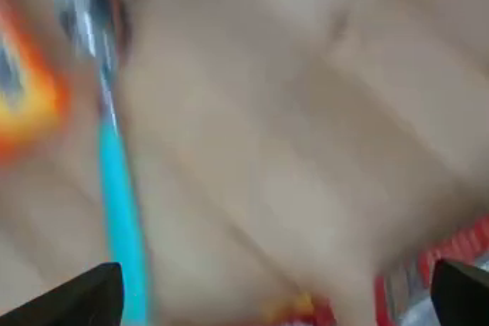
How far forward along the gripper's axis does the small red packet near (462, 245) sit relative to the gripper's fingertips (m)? 0.073 m
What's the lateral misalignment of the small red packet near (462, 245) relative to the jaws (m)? 0.077 m right
